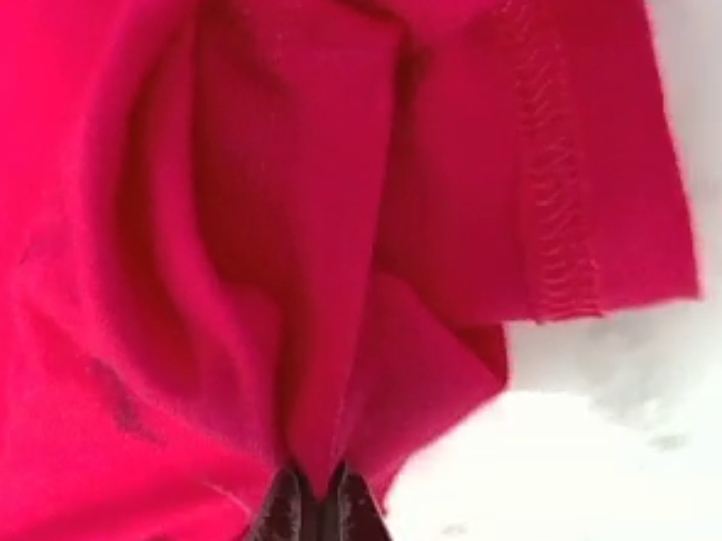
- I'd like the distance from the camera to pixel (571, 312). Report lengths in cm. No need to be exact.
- 14 centimeters.
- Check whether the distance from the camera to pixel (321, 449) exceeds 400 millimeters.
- No.
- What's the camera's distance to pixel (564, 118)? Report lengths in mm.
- 134 millimeters.
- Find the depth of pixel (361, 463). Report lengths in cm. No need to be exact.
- 15 centimeters.
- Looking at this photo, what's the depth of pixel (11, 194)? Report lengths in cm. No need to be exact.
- 18 centimeters.
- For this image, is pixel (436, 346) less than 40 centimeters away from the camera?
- Yes.
